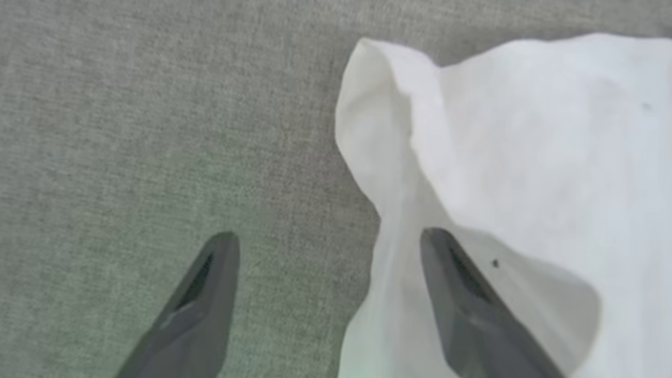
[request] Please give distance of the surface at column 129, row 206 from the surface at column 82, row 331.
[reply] about 35mm
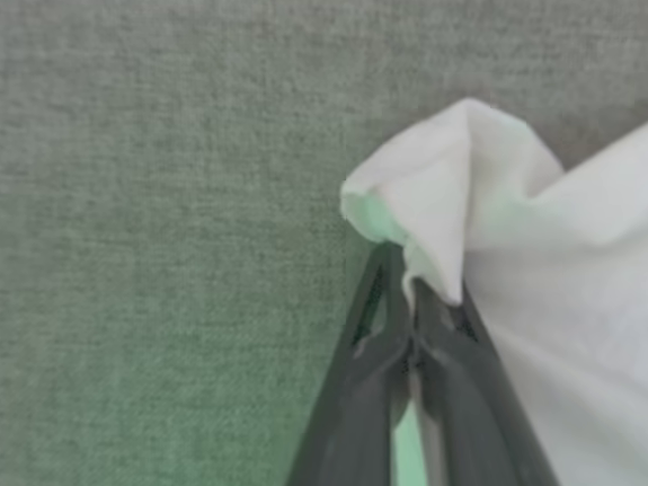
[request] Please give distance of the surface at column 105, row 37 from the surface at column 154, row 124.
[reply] about 17mm
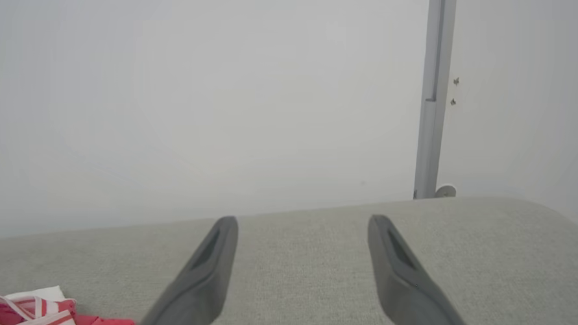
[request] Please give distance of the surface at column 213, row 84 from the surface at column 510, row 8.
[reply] about 539mm
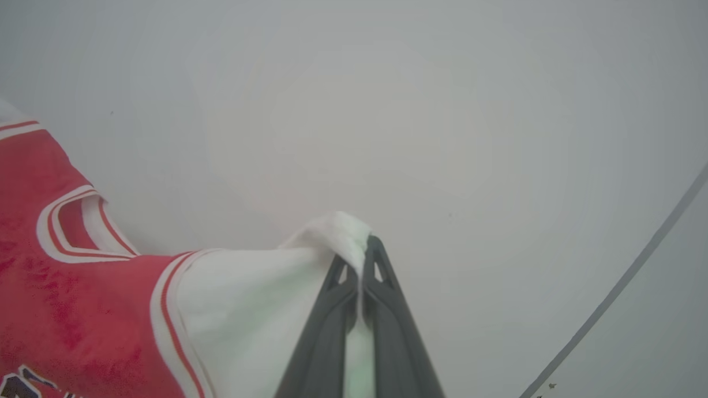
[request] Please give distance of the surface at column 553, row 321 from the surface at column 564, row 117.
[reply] about 303mm
